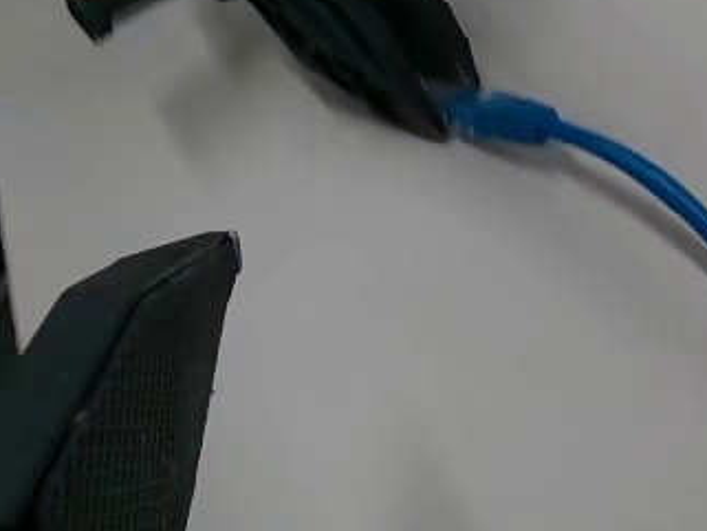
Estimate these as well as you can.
In this image, the depth of the point at <201, 289> is roughly 9.3 cm.
Comparing the point at <249, 87> with the point at <617, 82>, the object at greater depth is the point at <249, 87>.
The estimated depth of the point at <639, 302> from the camera is 18.7 cm.
From the point at <617, 82> to the point at <560, 142> it is 2.4 cm.
From the viewpoint of this photo, the point at <346, 34> is 22.8 cm away.
The distance from the camera to the point at <677, 219> is 19.5 cm.
